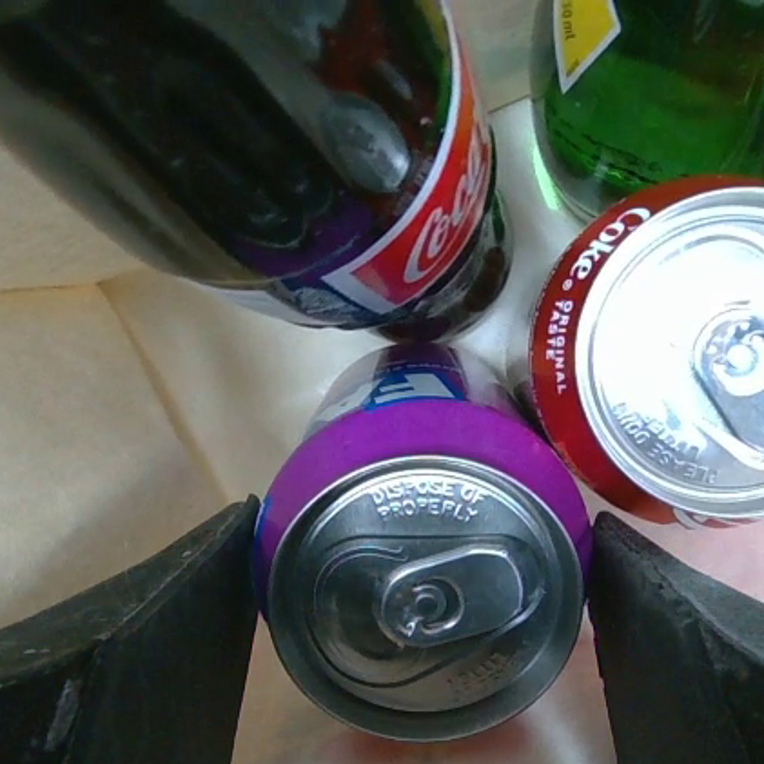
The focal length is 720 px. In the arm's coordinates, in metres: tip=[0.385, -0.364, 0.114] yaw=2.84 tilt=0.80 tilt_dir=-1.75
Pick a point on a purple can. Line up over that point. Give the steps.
Purple can: pixel (421, 581)
Going straight down, the gripper lands at: (426, 531)
Offset right in the picture ≈ 0.004 m
Offset up in the picture ≈ -0.001 m
Picture right, in the arm's axes = (cos(yaw), sin(yaw)) = (cos(2.84), sin(2.84)) = (-0.955, 0.297)
Picture up, in the arm's axes = (-sin(yaw), cos(yaw)) = (-0.297, -0.955)
Move = offset right × picture right + offset up × picture up = 0.004 × (-0.955, 0.297) + (-0.001) × (-0.297, -0.955) = (-0.004, 0.002) m
Target = tip + move = (0.385, -0.364) + (-0.004, 0.002) = (0.381, -0.362) m
Length of the move = √((-0.004)² + 0.002²) = 0.004 m
Lined up before moving (within 0.02 m)? 0.004 < 0.02, so yes
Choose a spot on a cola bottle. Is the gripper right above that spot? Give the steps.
Cola bottle: pixel (231, 146)
Going straight down, the gripper lands at: (426, 531)
Offset right in the picture ≈ -0.010 m
Offset up in the picture ≈ 0.055 m
Picture right, in the arm's axes = (cos(yaw), sin(yaw)) = (cos(2.84), sin(2.84)) = (-0.955, 0.297)
Picture up, in the arm's axes = (-sin(yaw), cos(yaw)) = (-0.297, -0.955)
Move = offset right × picture right + offset up × picture up = -0.010 × (-0.955, 0.297) + 0.055 × (-0.297, -0.955) = (-0.007, -0.055) m
Target = tip + move = (0.385, -0.364) + (-0.007, -0.055) = (0.378, -0.419) m
Length of the move = √((-0.007)² + (-0.055)²) = 0.055 m
Lined up (within 0.02 m)? 0.055 ≥ 0.02, so no
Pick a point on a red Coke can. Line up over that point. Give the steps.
Red Coke can: pixel (721, 354)
Going straight down, the gripper lands at: (426, 531)
Offset right in the picture ≈ 0.052 m
Offset up in the picture ≈ 0.036 m
Picture right, in the arm's axes = (cos(yaw), sin(yaw)) = (cos(2.84), sin(2.84)) = (-0.955, 0.297)
Picture up, in the arm's axes = (-sin(yaw), cos(yaw)) = (-0.297, -0.955)
Move = offset right × picture right + offset up × picture up = 0.052 × (-0.955, 0.297) + 0.036 × (-0.297, -0.955) = (-0.060, -0.019) m
Target = tip + move = (0.385, -0.364) + (-0.060, -0.019) = (0.325, -0.383) m
Length of the move = √((-0.060)² + (-0.019)²) = 0.063 m
Lined up before moving (within 0.02 m)? 0.063 ≥ 0.02, so no
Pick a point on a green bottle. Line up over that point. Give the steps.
Green bottle: pixel (685, 73)
Going straight down, the gripper lands at: (426, 531)
Offset right in the picture ≈ 0.046 m
Offset up in the picture ≈ 0.084 m
Picture right, in the arm's axes = (cos(yaw), sin(yaw)) = (cos(2.84), sin(2.84)) = (-0.955, 0.297)
Picture up, in the arm's axes = (-sin(yaw), cos(yaw)) = (-0.297, -0.955)
Move = offset right × picture right + offset up × picture up = 0.046 × (-0.955, 0.297) + 0.084 × (-0.297, -0.955) = (-0.069, -0.067) m
Target = tip + move = (0.385, -0.364) + (-0.069, -0.067) = (0.316, -0.431) m
Length of the move = √((-0.069)² + (-0.067)²) = 0.096 m
Lined up before moving (within 0.02 m)? 0.096 ≥ 0.02, so no
